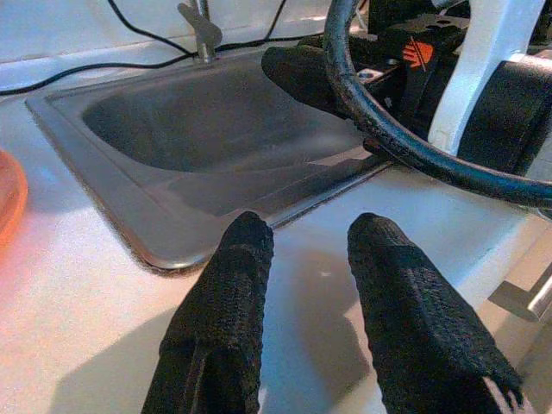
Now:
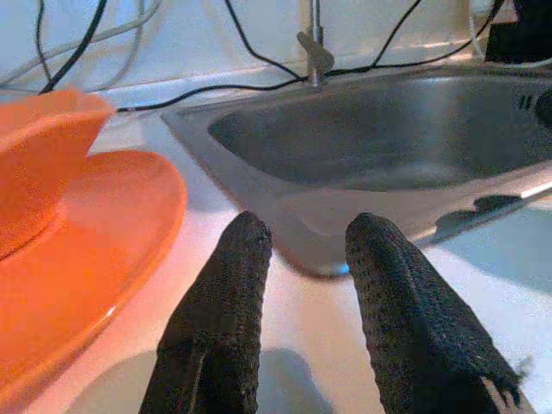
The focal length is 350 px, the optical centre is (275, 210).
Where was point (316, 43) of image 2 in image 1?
[201, 16]
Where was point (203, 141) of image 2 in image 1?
[72, 130]
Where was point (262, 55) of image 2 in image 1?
[142, 29]
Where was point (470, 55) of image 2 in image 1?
[357, 28]
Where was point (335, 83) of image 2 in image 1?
[227, 58]
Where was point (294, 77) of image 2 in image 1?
[183, 52]
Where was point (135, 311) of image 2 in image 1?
out of view
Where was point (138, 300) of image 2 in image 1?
out of view
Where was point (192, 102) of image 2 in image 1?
[67, 84]
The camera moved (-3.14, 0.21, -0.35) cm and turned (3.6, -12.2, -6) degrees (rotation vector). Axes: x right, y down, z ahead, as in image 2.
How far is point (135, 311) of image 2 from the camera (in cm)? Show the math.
In image 1: out of view, so can't triangulate
Estimated depth ≈ 14.0 cm
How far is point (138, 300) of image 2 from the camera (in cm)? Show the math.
In image 1: out of view, so can't triangulate
Estimated depth ≈ 14.5 cm
